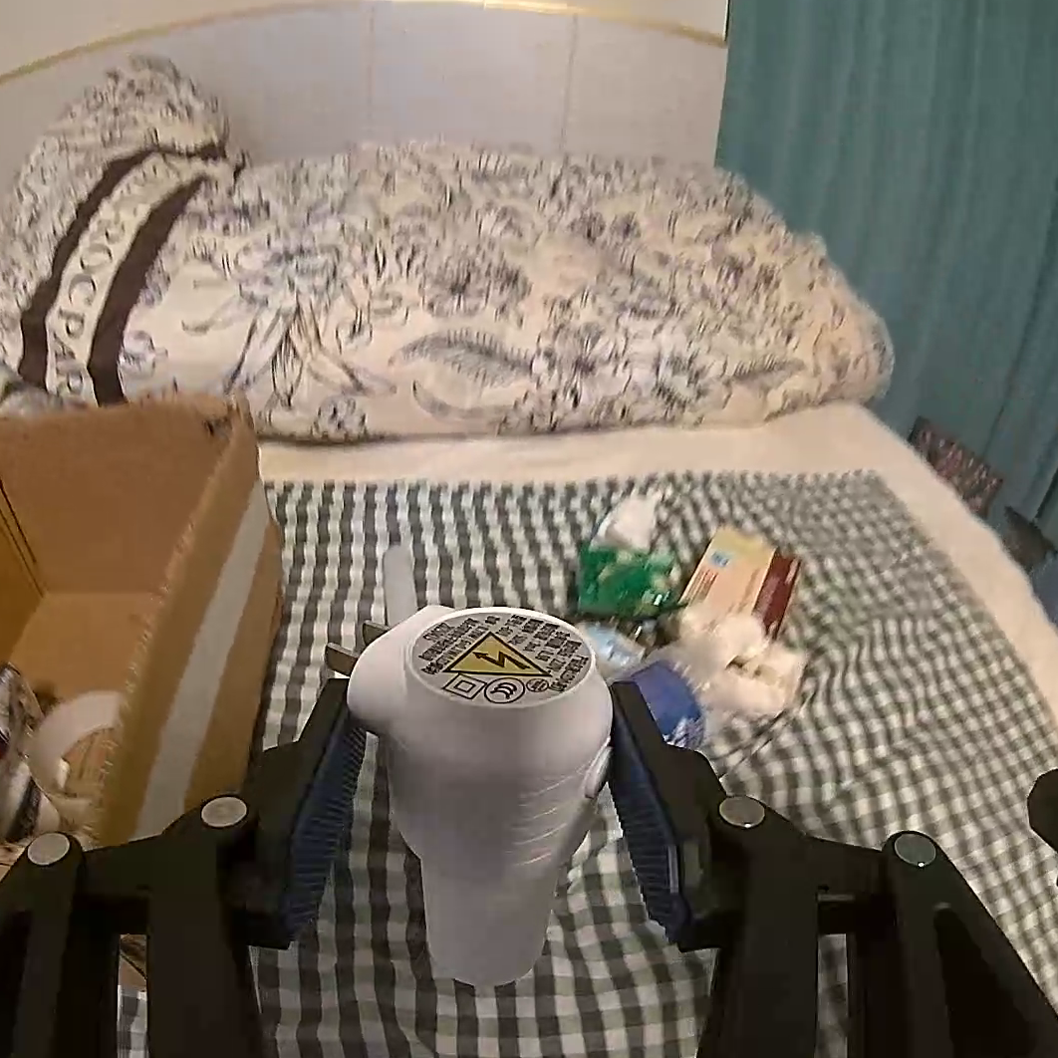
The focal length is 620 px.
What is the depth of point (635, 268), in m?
0.658
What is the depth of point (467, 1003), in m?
0.218
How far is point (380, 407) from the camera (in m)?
0.557
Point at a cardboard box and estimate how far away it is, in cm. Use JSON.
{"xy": [107, 547], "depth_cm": 37.9}
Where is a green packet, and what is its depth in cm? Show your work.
Location: (622, 583)
Edges: (578, 580), (682, 585)
Size in the image = sqrt((682 - 578)^2 + (585 - 580)^2) = 104 px
Actual size ≈ 7.0 cm
Distance = focal length * actual size / size in the image = 620 * 7.0 / 104 = 41.7 cm
